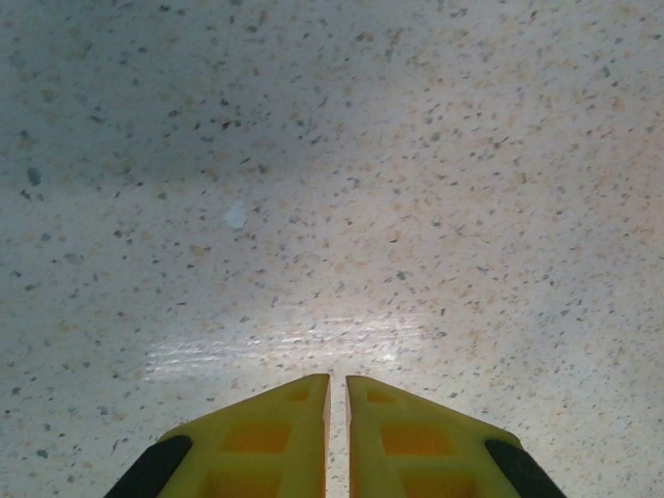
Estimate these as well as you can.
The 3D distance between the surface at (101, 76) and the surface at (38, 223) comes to 51 mm.
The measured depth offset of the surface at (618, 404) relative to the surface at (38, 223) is 107 mm.
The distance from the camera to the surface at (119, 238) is 137 mm.
